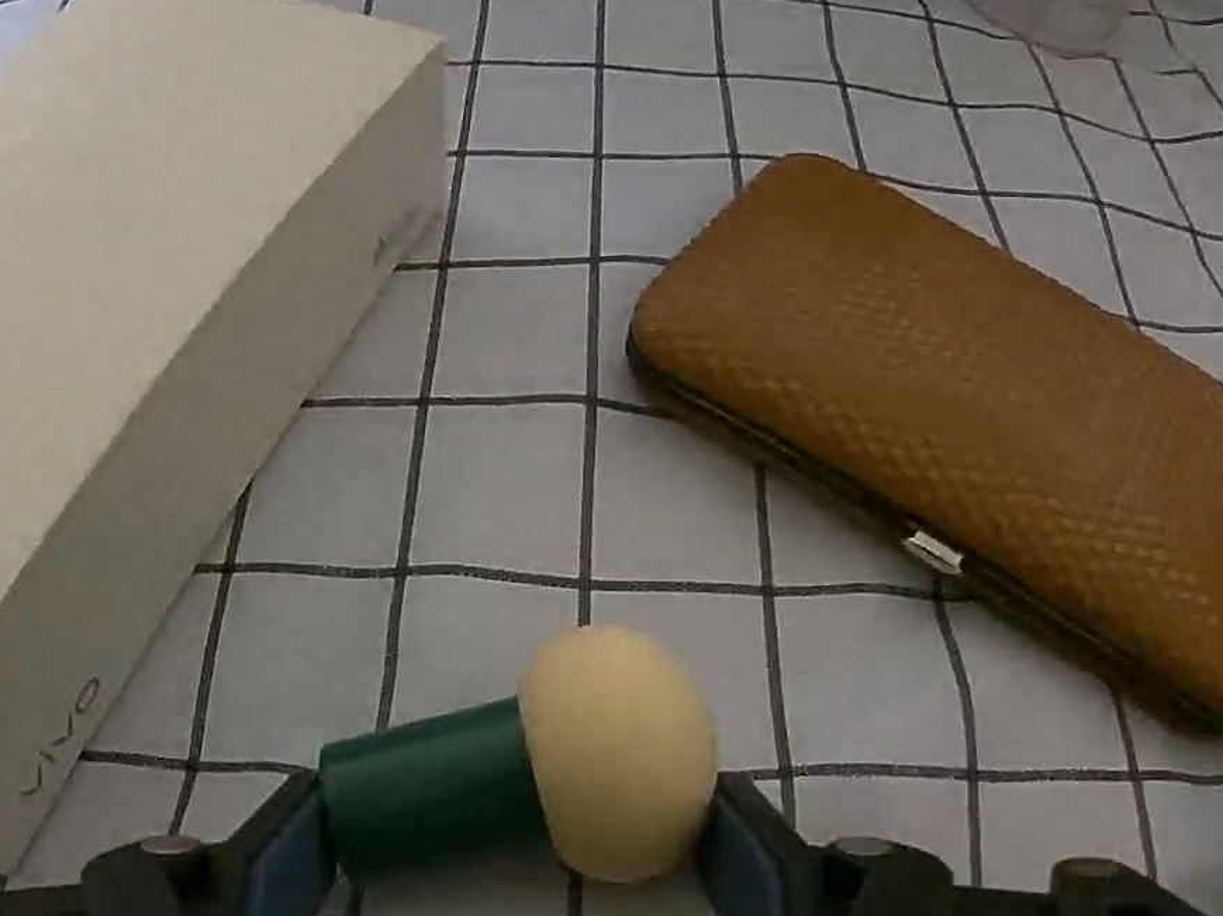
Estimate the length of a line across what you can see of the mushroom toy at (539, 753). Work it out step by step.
True span ≈ 5.5 cm
Edge pixels: (322, 753), (715, 753)
Span in pixels = 715 − 322 = 393 px
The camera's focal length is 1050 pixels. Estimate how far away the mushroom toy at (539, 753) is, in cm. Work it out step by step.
Distance = focal length × true span / span in pixels = 1050 × 5.5 / 393 = 14.7 cm
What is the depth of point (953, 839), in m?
0.164
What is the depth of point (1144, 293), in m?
0.235
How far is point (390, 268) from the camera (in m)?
0.229
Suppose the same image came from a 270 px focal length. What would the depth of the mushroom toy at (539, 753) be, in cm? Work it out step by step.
Distance = focal length × true span / span in pixels = 270 × 5.5 / 393 = 3.8 cm
